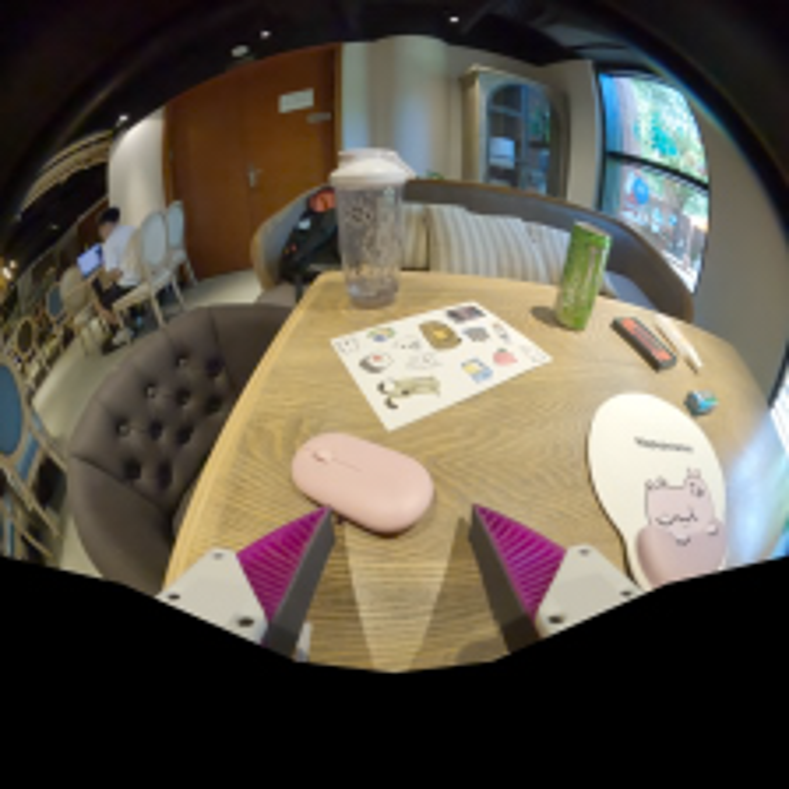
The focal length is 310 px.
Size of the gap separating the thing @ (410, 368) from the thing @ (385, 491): 4 centimeters
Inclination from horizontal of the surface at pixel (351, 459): 9 deg
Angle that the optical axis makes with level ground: 45 deg
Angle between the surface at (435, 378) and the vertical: 90 deg
